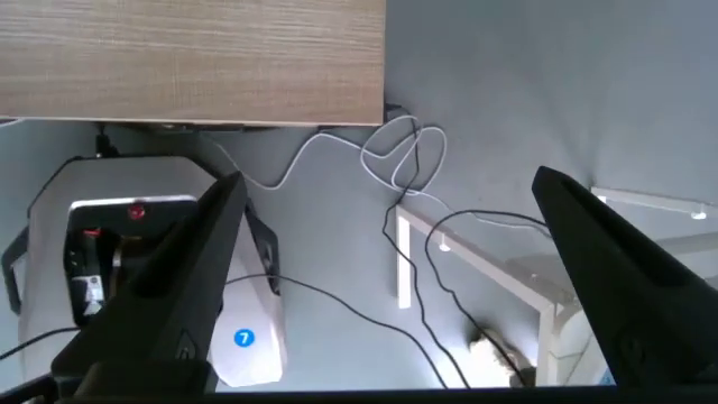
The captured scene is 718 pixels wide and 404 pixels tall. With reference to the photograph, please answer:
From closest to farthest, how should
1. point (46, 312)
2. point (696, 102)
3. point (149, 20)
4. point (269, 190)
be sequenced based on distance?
point (149, 20), point (46, 312), point (269, 190), point (696, 102)

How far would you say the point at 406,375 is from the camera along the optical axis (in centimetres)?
120.9

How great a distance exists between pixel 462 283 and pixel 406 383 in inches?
15.16

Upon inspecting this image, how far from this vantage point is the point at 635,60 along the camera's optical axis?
125.3 cm

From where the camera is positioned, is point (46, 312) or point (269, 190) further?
point (269, 190)

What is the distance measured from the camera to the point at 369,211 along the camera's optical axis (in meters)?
1.10

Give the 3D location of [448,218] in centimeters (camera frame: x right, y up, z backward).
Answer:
(29.0, -6.0, -118.5)

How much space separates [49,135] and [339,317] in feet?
3.02

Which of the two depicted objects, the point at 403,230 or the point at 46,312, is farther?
the point at 403,230

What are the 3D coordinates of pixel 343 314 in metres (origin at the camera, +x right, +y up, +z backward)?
(-0.045, -0.359, -1.142)

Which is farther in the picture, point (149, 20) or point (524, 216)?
point (524, 216)

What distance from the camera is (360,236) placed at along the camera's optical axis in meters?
1.10

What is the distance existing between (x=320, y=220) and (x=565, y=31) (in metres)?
1.00

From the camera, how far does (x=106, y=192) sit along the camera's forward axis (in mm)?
764

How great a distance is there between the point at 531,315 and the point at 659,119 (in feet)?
2.76

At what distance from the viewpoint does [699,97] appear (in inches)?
52.23

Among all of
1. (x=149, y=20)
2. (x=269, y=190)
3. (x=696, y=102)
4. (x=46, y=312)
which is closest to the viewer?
(x=149, y=20)

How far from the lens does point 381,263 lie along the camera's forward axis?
1126 mm

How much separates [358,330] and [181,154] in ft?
2.42

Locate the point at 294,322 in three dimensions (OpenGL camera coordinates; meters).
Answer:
(-0.195, -0.376, -1.116)

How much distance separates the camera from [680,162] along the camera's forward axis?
135.3 cm

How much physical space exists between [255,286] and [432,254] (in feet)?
1.91

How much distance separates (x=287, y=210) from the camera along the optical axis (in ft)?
3.45
